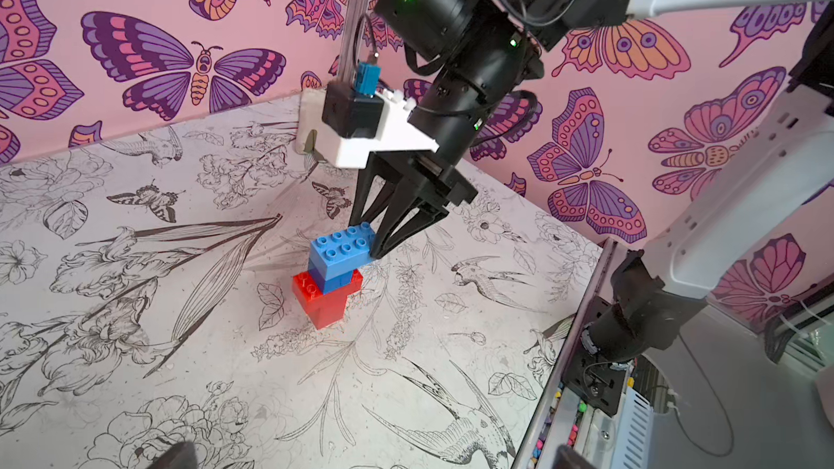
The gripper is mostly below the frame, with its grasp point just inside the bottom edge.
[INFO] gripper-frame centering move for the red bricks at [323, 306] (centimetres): 5.0 left, 10.1 down
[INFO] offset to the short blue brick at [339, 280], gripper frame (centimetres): 3.3 left, 7.4 down, 22.4 forward
